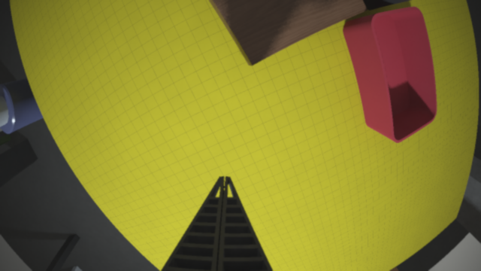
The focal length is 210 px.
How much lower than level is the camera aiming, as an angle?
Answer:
approx. 70 deg
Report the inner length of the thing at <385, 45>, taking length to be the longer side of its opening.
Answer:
approx. 6 inches
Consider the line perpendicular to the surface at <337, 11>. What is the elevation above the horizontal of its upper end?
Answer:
approx. 90 deg
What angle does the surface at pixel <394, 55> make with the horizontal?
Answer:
approx. 0 deg
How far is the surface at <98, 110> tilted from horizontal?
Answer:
approx. 0 deg
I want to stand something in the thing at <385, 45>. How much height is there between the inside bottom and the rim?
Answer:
approx. 2 inches
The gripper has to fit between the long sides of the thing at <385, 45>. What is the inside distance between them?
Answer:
approx. 3 inches
